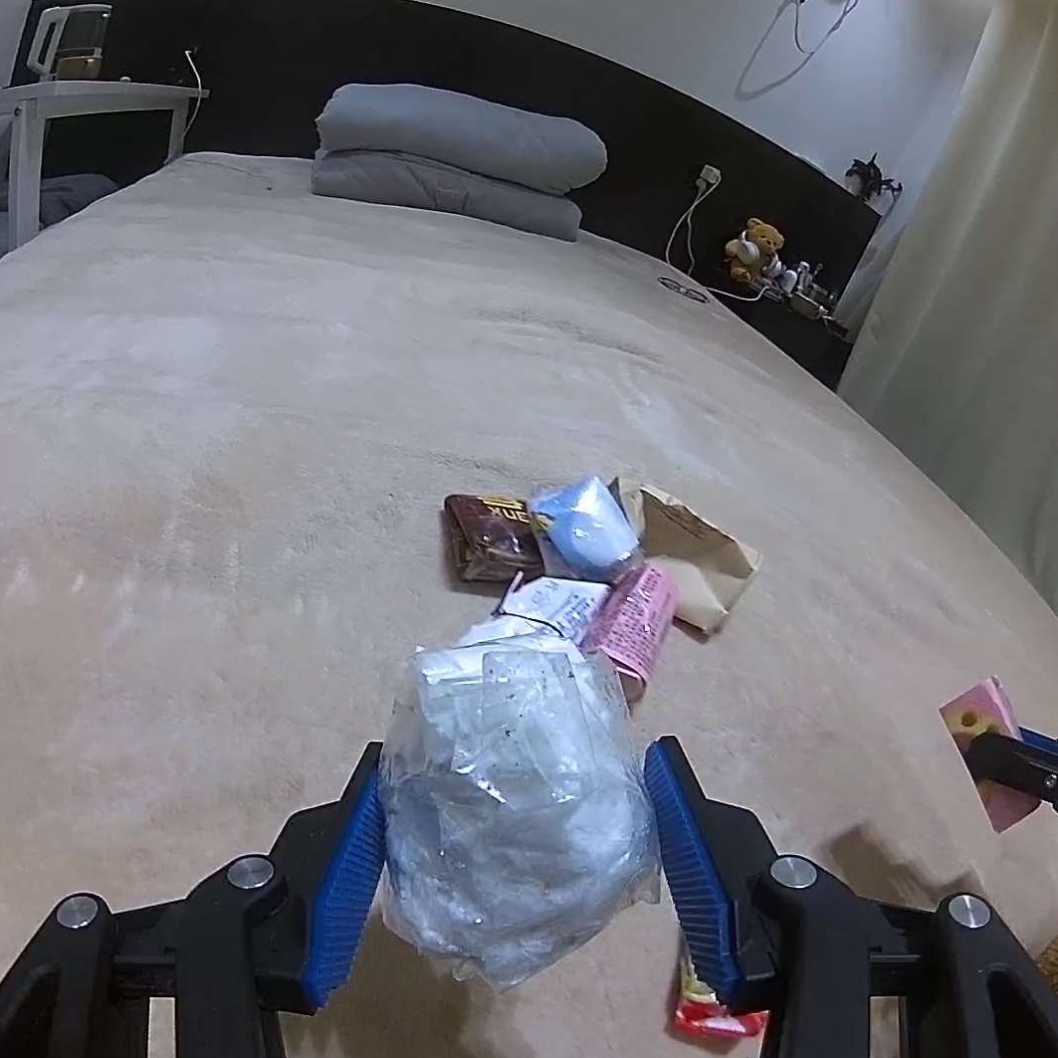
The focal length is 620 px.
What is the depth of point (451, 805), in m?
0.097
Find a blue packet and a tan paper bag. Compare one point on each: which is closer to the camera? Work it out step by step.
Blue packet: pixel (584, 526), depth ≈ 27.7 cm
Tan paper bag: pixel (694, 550), depth ≈ 31.1 cm
Comparison: 27.7 < 31.1
Closer to the camera: blue packet
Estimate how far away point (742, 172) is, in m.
1.595
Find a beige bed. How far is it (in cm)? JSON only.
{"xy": [176, 461], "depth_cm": 26.6}
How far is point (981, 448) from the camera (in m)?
1.292
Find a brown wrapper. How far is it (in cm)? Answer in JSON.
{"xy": [490, 540], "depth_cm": 27.8}
